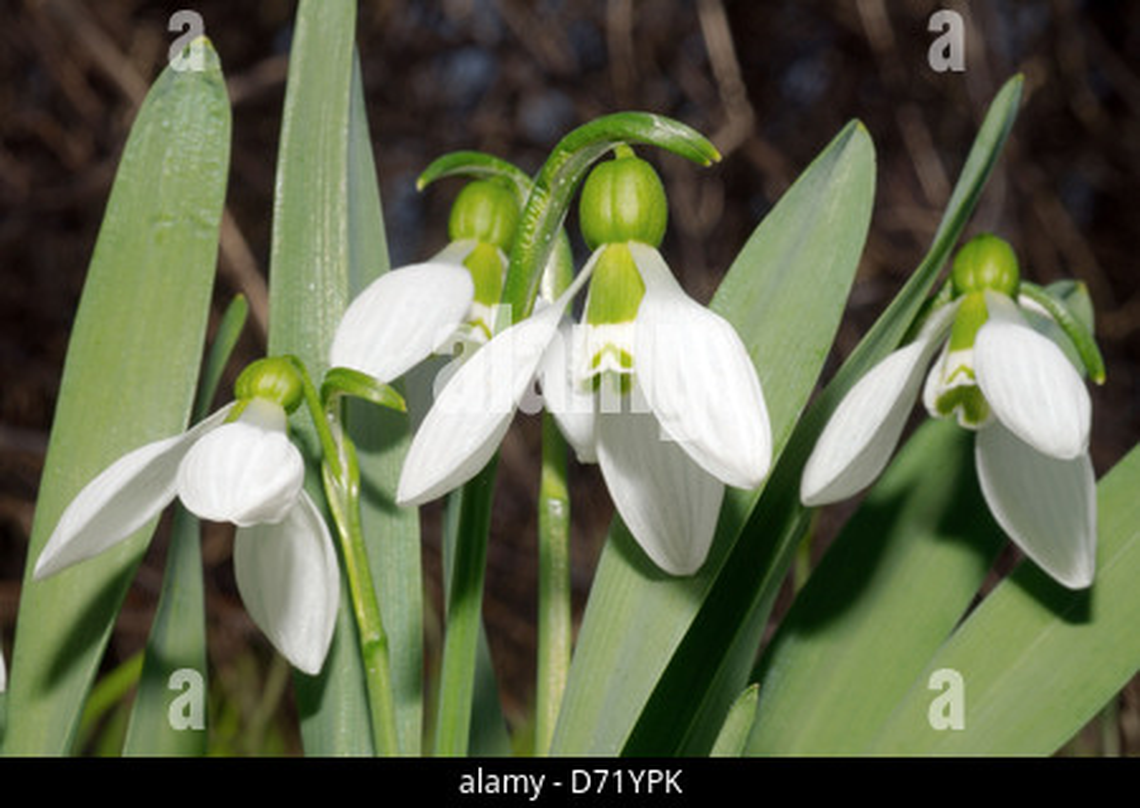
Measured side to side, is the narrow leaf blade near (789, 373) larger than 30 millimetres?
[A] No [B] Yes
A
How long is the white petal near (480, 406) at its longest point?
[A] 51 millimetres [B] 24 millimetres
B
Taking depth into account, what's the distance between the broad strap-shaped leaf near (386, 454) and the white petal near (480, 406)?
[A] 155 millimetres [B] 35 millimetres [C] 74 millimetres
B
